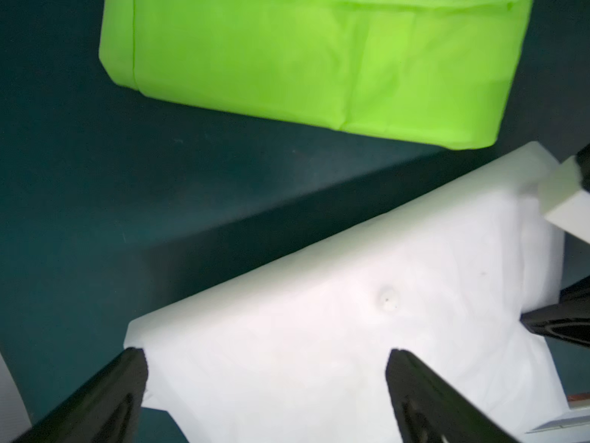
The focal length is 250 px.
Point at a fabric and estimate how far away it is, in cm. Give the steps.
Pixel: (386, 68)
Edges: (108, 74), (513, 74)
Size in pixels = 513 - 108 = 405 px
Real size ≈ 22.2 cm
Distance from the camera = focal length · real size / size in pixels = 250 · 22.2 / 405 = 13.7 cm
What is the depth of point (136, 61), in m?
0.136
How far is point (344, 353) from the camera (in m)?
0.165
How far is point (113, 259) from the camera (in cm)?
17.9
